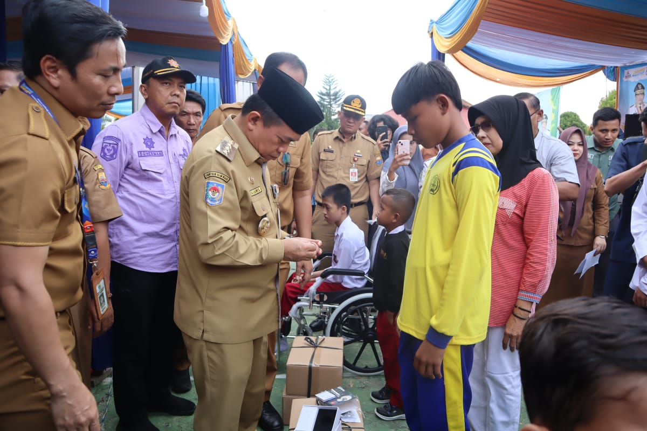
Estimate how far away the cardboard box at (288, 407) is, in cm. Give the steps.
Opposite edges: (297, 395), (285, 425)
Actual size: about 18.7 cm
Size in the image = sqrt((297 - 285)^2 + (425 - 395)^2) = 32 px
Focal length: about 410 px
Distance from the camera = focal length * actual size / size in the image = 410 * 18.7 / 32 = 239.6 cm
